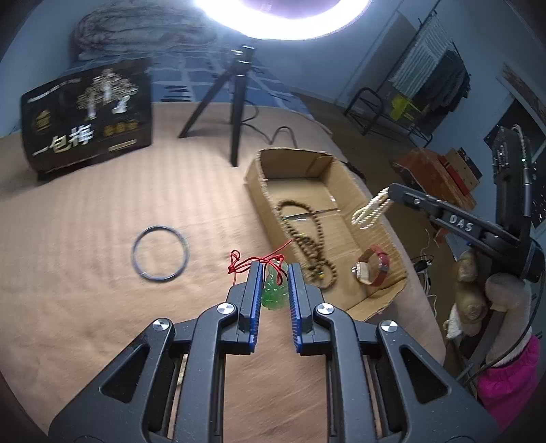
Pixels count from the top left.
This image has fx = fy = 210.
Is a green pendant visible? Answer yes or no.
Yes.
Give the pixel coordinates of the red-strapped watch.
x=370, y=269
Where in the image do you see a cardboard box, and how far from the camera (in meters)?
x=254, y=186, 0.29 meters
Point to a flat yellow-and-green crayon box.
Not in frame.
